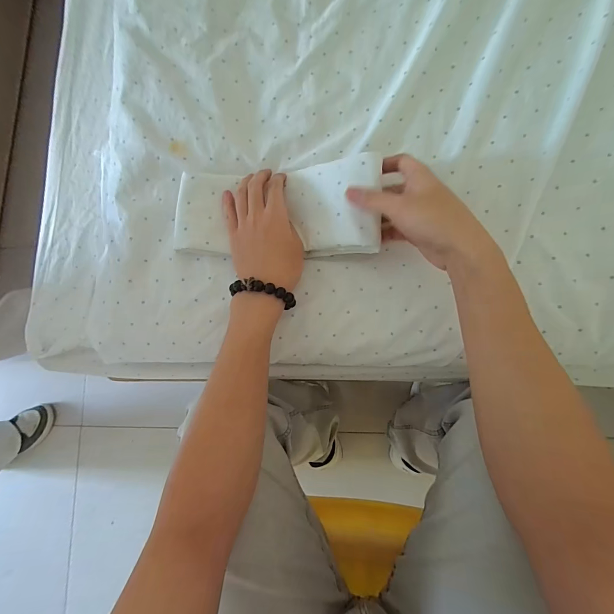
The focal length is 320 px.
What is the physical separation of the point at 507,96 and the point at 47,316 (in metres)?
0.730

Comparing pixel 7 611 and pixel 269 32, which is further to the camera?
pixel 7 611

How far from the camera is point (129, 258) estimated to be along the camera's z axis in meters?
0.410

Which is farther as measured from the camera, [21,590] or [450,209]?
[21,590]

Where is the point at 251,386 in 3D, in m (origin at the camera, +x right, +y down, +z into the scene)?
(-0.057, 0.082, 0.325)

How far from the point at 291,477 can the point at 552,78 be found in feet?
1.910

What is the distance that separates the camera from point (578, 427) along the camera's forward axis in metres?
0.251

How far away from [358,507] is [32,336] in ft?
1.983

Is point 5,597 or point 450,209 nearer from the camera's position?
point 450,209

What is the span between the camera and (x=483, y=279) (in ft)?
0.876

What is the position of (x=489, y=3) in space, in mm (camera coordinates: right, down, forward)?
(222, -369, 384)

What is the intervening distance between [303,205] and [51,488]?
5.481 feet

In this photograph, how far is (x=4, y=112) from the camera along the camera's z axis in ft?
3.608

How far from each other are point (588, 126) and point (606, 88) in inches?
1.79

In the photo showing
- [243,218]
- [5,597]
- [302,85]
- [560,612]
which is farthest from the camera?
[5,597]

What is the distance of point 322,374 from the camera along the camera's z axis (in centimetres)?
44.4

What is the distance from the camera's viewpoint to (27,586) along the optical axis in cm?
126.1

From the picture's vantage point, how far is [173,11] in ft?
1.429

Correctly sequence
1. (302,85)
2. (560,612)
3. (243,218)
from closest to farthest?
(560,612) → (243,218) → (302,85)

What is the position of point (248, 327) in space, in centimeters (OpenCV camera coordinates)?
(-6.1, 2.1, 33.1)

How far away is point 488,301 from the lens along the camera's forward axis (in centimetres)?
26.9

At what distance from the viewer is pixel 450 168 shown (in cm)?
38.3

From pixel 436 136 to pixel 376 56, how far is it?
0.130m
